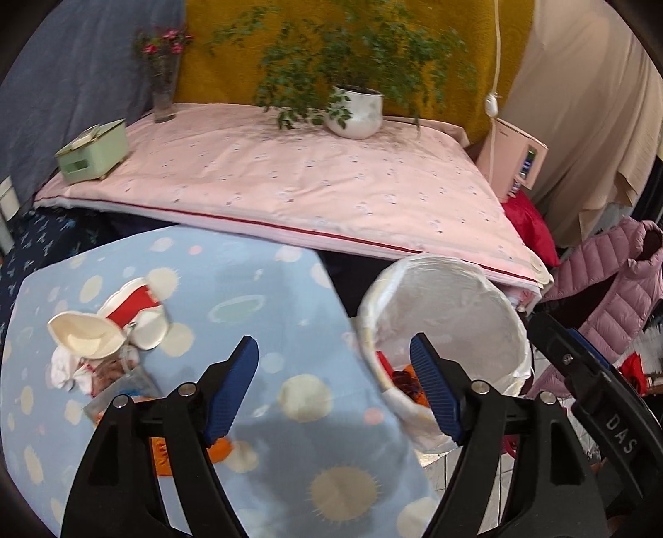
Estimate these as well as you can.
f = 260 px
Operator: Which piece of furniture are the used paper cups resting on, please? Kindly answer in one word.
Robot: Table
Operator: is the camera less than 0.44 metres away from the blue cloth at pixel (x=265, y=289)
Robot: Yes
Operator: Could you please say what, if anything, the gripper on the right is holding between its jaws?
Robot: The gripper on the right does not appear to be holding anything.
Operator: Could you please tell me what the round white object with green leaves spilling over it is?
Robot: It is a white pot with a leafy green plant growing in it.
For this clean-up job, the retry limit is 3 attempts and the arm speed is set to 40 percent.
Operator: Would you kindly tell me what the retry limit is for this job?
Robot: 3 attempts
